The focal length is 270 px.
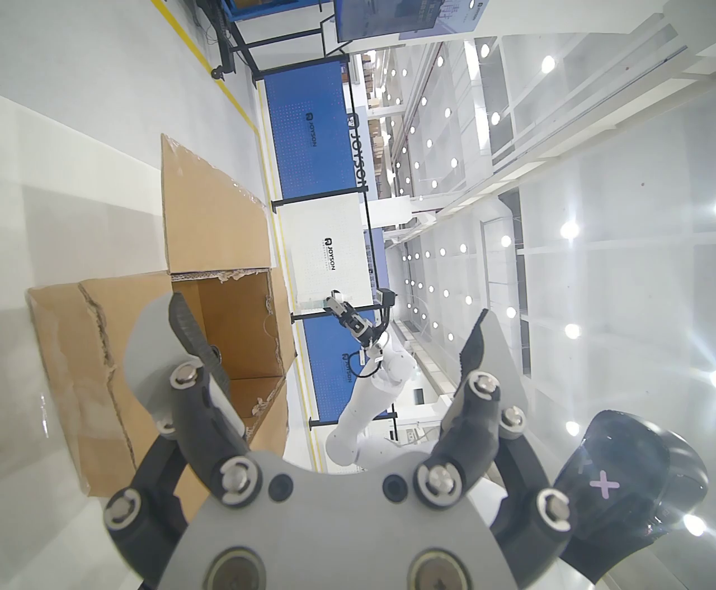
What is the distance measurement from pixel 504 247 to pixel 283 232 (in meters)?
4.35

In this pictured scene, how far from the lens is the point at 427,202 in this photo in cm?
591.1

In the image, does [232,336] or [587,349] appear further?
[587,349]

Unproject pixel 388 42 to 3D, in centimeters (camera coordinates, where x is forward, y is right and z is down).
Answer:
(241.8, 44.2, -246.0)

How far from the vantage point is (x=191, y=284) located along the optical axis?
518 millimetres

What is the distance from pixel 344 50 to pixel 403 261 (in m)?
5.53

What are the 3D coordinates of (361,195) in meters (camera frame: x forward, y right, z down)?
(3.063, 0.217, -1.202)

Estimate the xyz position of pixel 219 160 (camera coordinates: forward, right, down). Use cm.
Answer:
(201.9, -94.3, -107.3)

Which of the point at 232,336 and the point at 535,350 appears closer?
the point at 232,336

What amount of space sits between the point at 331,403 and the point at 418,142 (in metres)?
6.66

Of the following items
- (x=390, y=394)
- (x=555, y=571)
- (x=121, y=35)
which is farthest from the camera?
(x=121, y=35)

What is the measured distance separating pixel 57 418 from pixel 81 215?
0.767 feet

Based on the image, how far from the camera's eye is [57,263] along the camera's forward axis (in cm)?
27.4

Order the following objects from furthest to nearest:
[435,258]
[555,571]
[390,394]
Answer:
[435,258] → [390,394] → [555,571]

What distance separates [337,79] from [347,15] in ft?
3.71

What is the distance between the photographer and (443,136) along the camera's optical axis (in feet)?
19.62

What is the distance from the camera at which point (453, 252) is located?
6.60 meters

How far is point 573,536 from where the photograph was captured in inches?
14.95

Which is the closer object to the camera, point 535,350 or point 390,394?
point 390,394

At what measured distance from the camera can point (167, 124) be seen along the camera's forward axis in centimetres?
144.3

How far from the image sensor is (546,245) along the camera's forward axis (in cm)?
432.7

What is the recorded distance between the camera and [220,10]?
1.95m

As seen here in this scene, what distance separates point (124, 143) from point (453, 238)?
6595mm
